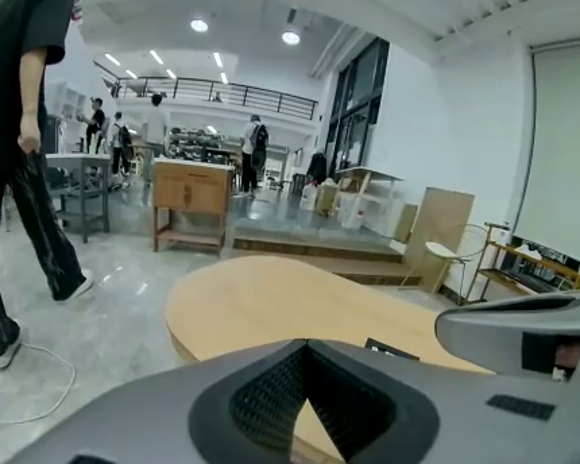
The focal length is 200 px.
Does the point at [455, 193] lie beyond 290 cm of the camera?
No.

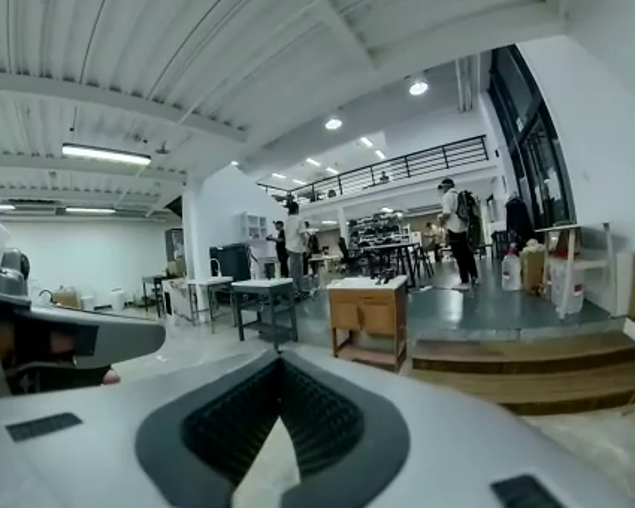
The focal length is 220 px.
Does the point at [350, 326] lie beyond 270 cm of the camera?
No.

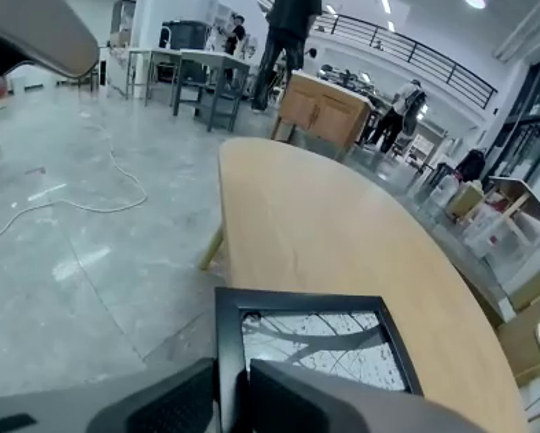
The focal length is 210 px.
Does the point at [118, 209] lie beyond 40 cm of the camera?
Yes.

